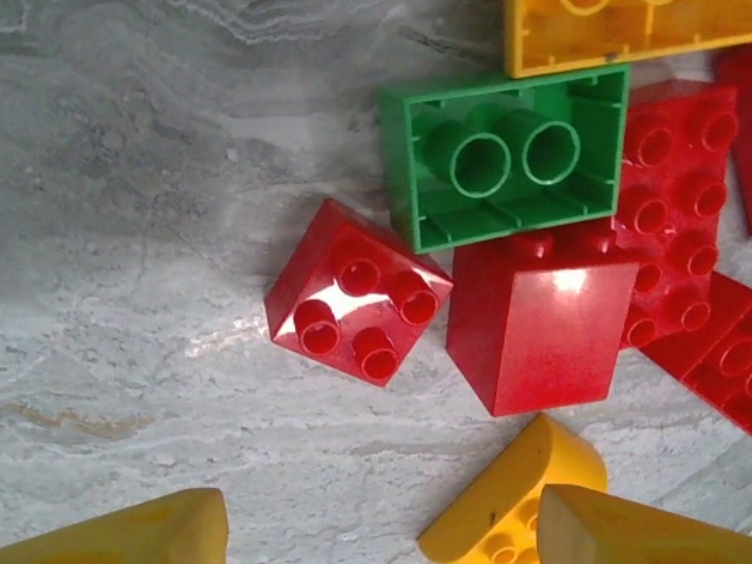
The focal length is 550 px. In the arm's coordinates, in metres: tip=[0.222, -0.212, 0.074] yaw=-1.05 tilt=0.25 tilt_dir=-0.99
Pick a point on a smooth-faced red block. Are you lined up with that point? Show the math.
Smooth-faced red block: at (541, 324)
Where the gripper would land: (334, 385)
Gap right in the image ≈ 0.045 m
Gap up in the image ≈ 0.017 m
Image right, in the arm's axes = (cos(yaw), sin(yaw)) = (cos(-1.05), sin(-1.05)) = (0.498, -0.867)
Image up, in the arm's axes = (-sin(yaw), cos(yaw)) = (0.867, 0.498)
Move = gap right × image right + gap up × image up = 0.045 × (0.498, -0.867) + 0.017 × (0.867, 0.498) = (0.037, -0.031) m
New position = tip + move = (0.222, -0.212) + (0.037, -0.031) = (0.259, -0.243) m
Length of the move = √(0.037² + (-0.031)²) = 0.048 m
Lined up (within 0.02 m)? 0.048 ≥ 0.02, so no
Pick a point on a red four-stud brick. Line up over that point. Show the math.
Red four-stud brick: at (356, 310)
Where the gripper would land: (334, 385)
Gap right in the image ≈ 0.005 m
Gap up in the image ≈ 0.019 m
Image right, in the arm's axes = (cos(yaw), sin(yaw)) = (cos(-1.05), sin(-1.05)) = (0.498, -0.867)
Image up, in the arm's axes = (-sin(yaw), cos(yaw)) = (0.867, 0.498)
Move = gap right × image right + gap up × image up = 0.005 × (0.498, -0.867) + 0.019 × (0.867, 0.498) = (0.019, 0.005) m
New position = tip + move = (0.222, -0.212) + (0.019, 0.005) = (0.241, -0.207) m
Length of the move = √(0.019² + 0.005²) = 0.01965 m
Lined up before the move (within 0.02 m)? 0.01965 < 0.02, so yes
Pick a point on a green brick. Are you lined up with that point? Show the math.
Green brick: at (503, 162)
Where the gripper would land: (334, 385)
Gap right in the image ≈ 0.036 m
Gap up in the image ≈ 0.051 m
Image right, in the arm's axes = (cos(yaw), sin(yaw)) = (cos(-1.05), sin(-1.05)) = (0.498, -0.867)
Image up, in the arm's axes = (-sin(yaw), cos(yaw)) = (0.867, 0.498)
Move = gap right × image right + gap up × image up = 0.036 × (0.498, -0.867) + 0.051 × (0.867, 0.498) = (0.062, -0.006) m
New position = tip + move = (0.222, -0.212) + (0.062, -0.006) = (0.284, -0.218) m
Length of the move = √(0.062² + (-0.006)²) = 0.062 m
Lined up (within 0.02 m)? 0.062 ≥ 0.02, so no
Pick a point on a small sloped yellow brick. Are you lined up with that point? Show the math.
Small sloped yellow brick: at (513, 498)
Where the gripper would land: (334, 385)
Gap right in the image ≈ 0.055 m
Gap up in the image ≈ -0.053 m
Image right, in the arm's axes = (cos(yaw), sin(yaw)) = (cos(-1.05), sin(-1.05)) = (0.498, -0.867)
Image up, in the arm's axes = (-sin(yaw), cos(yaw)) = (0.867, 0.498)
Move = gap right × image right + gap up × image up = 0.055 × (0.498, -0.867) + (-0.053) × (0.867, 0.498) = (-0.019, -0.074) m
New position = tip + move = (0.222, -0.212) + (-0.019, -0.074) = (0.203, -0.286) m
Length of the move = √((-0.019)² + (-0.074)²) = 0.076 m
Lined up (within 0.02 m)? 0.076 ≥ 0.02, so no
